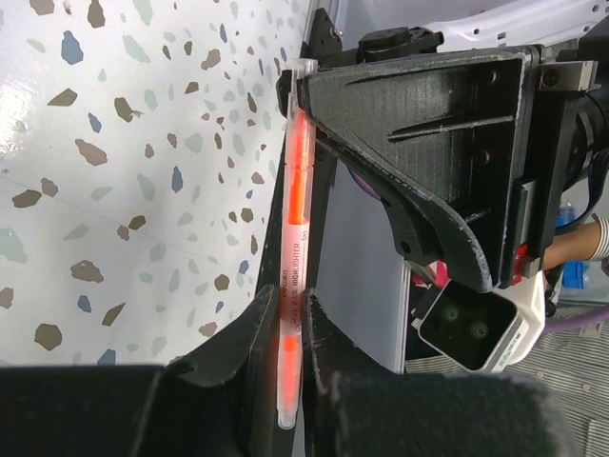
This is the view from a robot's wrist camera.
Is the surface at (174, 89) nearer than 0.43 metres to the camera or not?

Yes

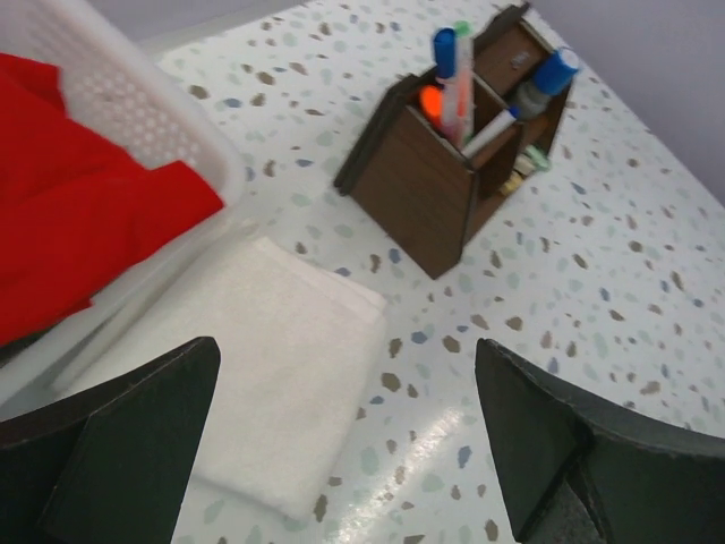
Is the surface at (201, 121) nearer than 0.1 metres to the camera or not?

No

